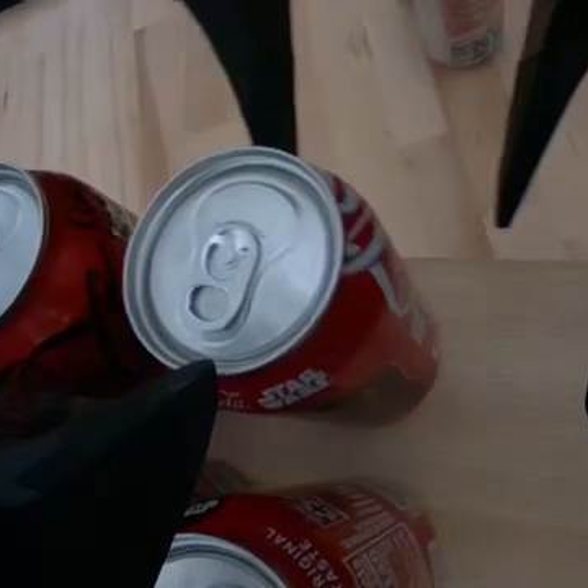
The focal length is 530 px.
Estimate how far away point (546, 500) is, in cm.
19.5
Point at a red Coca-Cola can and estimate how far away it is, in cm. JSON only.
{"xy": [270, 291], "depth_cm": 11.1}
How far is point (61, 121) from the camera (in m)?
0.536
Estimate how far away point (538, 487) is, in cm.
19.7
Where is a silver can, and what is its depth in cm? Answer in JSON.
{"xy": [474, 33], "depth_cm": 38.9}
